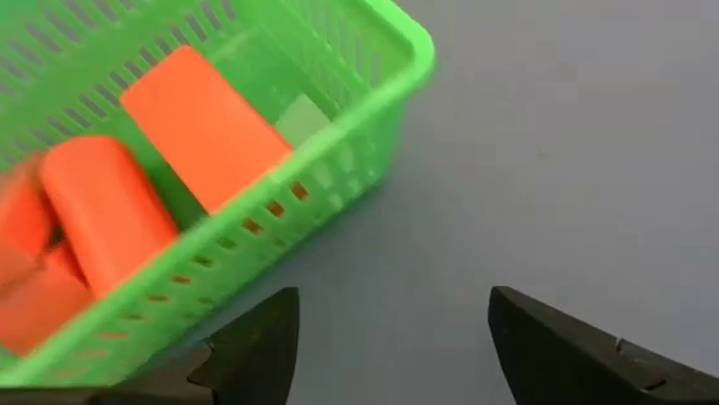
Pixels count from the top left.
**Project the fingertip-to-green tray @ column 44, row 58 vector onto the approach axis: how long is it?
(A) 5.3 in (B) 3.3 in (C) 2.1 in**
C

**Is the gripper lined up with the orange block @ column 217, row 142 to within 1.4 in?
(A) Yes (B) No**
B

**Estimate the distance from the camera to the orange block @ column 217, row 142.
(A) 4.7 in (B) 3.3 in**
A

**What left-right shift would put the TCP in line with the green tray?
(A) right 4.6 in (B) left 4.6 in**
B

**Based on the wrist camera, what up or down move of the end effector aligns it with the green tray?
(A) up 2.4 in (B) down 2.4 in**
A

